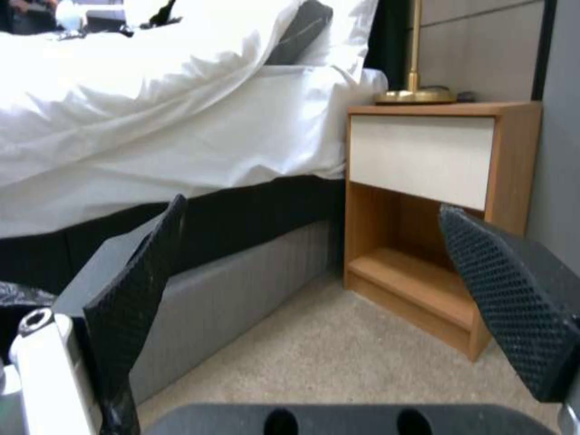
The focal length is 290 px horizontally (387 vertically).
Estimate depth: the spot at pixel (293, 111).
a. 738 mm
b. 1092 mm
a

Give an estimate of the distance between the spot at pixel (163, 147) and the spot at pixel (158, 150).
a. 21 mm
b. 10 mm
b

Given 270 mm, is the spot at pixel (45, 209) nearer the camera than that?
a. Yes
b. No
b

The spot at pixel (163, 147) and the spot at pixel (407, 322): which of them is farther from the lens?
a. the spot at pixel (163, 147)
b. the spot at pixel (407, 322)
b

